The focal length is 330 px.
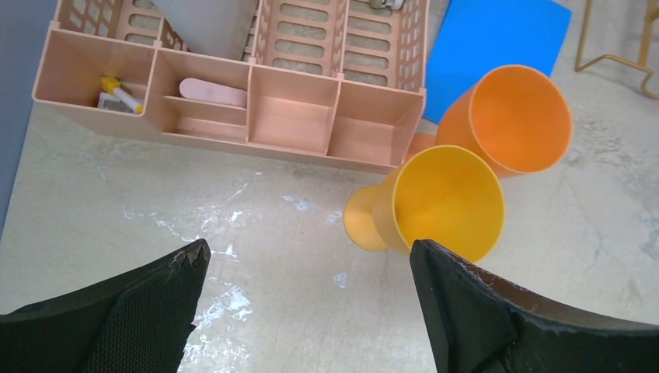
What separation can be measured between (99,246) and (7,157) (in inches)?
4.99

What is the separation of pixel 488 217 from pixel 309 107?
8.43 inches

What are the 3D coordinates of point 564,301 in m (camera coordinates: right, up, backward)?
(0.284, -0.139, -0.408)

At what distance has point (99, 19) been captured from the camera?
32.6 centimetres

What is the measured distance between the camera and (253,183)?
0.367 m

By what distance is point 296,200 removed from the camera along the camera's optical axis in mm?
372

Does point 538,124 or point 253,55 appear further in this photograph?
point 253,55

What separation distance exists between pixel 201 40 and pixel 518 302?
308mm

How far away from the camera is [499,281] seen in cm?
9.9

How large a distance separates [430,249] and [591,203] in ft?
1.381

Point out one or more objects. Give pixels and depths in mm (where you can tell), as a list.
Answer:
- upright yellow glass (447, 202)
- peach slotted organizer (289, 116): 359 mm

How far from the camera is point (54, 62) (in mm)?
276

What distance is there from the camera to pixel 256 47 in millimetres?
311

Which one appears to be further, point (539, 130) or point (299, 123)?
point (299, 123)

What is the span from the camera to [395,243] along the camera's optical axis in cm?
23.3

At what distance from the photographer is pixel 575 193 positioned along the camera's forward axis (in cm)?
43.1

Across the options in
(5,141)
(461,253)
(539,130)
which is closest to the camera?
(461,253)

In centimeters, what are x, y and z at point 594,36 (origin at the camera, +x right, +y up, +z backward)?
(37.0, 21.8, -47.0)
